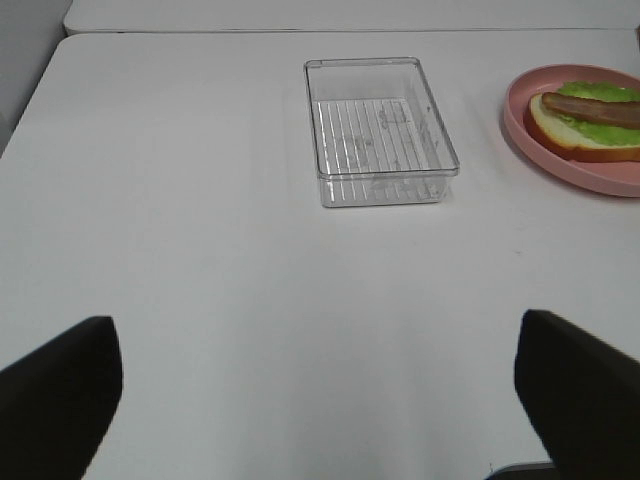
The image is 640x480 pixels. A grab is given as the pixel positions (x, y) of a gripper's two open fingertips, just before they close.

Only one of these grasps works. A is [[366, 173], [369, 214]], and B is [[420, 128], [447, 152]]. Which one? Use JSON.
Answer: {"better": "A", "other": "finger_hits_object"}

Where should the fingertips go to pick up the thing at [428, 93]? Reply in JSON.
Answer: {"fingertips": [[408, 126], [447, 125]]}

